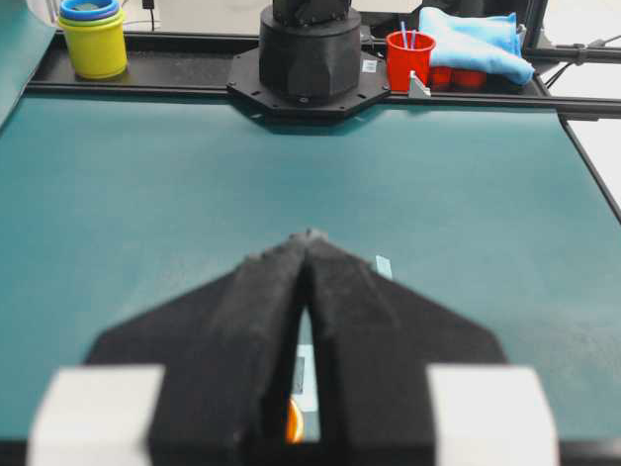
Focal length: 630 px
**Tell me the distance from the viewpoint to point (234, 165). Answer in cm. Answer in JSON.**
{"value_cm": 67.9}

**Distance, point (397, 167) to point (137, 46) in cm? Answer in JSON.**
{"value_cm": 46.4}

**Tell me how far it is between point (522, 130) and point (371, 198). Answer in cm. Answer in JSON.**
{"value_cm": 24.3}

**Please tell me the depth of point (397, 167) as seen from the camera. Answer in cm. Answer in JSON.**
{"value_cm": 68.6}

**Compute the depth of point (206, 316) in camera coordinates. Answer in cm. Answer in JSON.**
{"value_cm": 7.9}

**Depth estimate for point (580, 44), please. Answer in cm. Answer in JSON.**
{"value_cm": 100.0}

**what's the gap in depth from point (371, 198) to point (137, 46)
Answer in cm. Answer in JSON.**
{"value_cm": 27.5}

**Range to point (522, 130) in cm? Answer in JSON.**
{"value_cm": 75.8}

